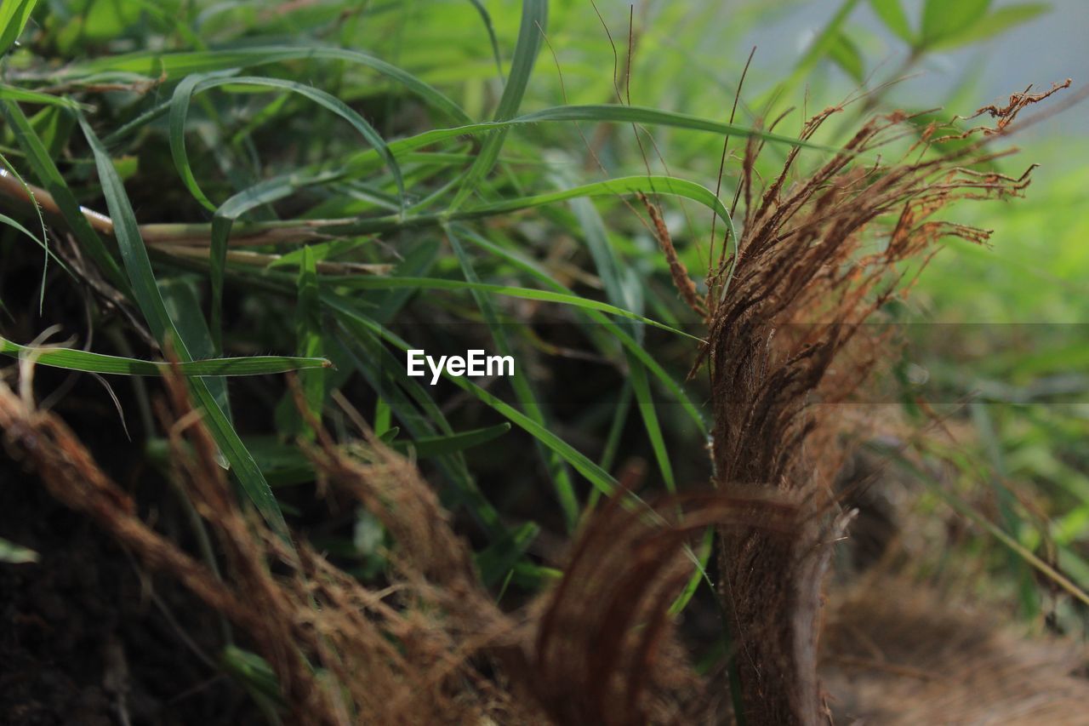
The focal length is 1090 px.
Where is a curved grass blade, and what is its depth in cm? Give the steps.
Position in the image: (173, 340)
Edge pixels: (78, 117), (287, 543)
Size in pixels = √((287 - 78)² + (543 - 117)²) = 475 px
Real size ≈ 9.8 cm
Depth = focal length × real size / size in pixels = 1090 × 9.8 / 475 = 22.5 cm
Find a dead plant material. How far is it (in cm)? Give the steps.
Position in the image: (674, 260)
Edge pixels: (641, 192), (704, 319)
Size in pixels = √((704 - 641)² + (319 - 192)²) = 142 px
Real size ≈ 3.0 cm
Depth = focal length × real size / size in pixels = 1090 × 3.0 / 142 = 23.0 cm
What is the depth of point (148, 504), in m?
0.295
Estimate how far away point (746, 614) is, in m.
0.220
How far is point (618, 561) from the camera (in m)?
0.178
